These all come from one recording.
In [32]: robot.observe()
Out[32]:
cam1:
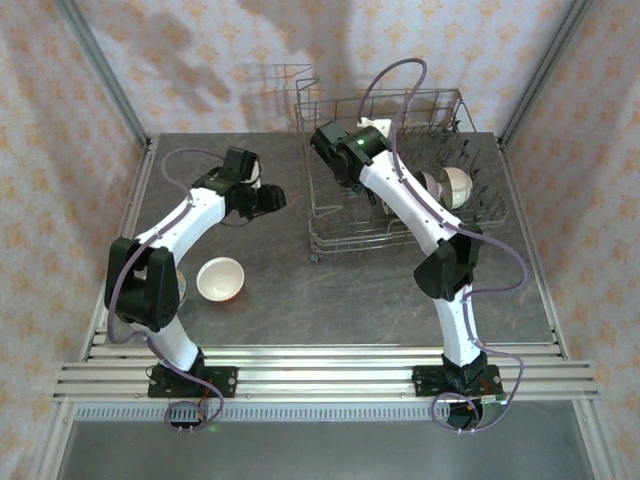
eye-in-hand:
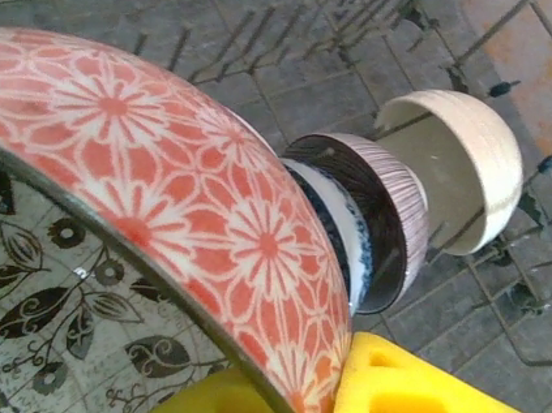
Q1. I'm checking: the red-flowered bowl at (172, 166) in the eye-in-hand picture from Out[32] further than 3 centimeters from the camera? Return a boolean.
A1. true

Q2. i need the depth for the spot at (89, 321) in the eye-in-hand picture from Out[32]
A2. 14.8 centimeters

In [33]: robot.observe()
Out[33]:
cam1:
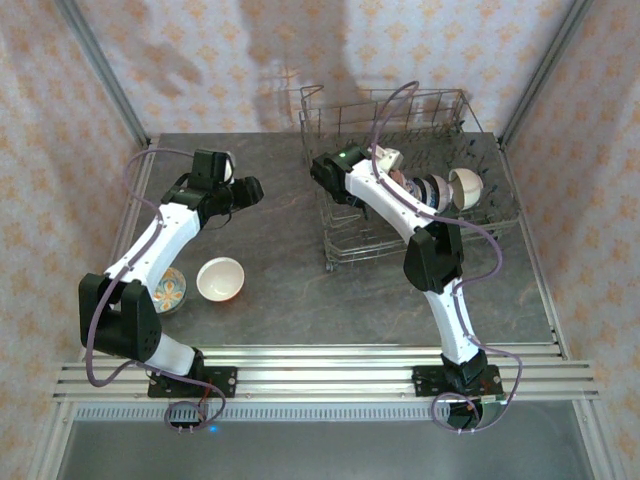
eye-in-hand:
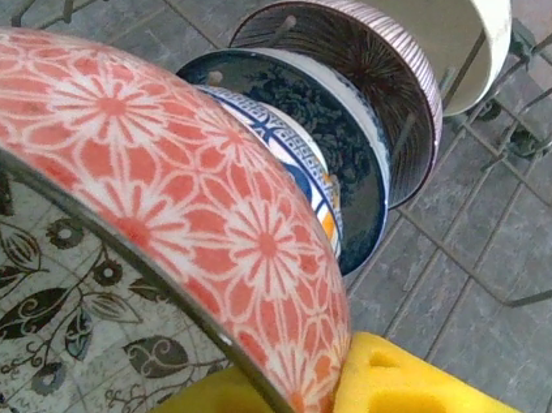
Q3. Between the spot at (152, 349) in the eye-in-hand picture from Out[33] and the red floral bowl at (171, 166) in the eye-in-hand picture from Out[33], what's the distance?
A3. 9.4 centimeters

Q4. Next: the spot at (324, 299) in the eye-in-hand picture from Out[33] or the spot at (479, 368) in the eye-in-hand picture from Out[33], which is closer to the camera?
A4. the spot at (324, 299) in the eye-in-hand picture from Out[33]

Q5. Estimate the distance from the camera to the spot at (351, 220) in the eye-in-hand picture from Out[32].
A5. 25.8 centimeters

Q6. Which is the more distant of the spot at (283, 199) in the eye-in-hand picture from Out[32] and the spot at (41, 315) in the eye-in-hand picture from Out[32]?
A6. the spot at (41, 315) in the eye-in-hand picture from Out[32]

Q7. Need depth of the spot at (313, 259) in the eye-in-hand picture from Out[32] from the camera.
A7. 7.8 centimeters

